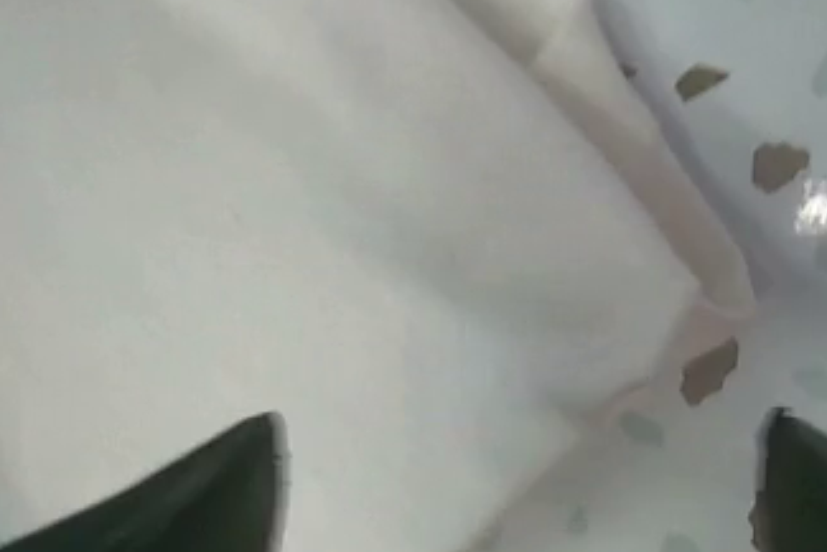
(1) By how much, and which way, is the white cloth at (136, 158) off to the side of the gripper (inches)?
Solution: Left 3.8 in
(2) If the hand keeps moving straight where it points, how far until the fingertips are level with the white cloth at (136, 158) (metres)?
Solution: 0.107 m
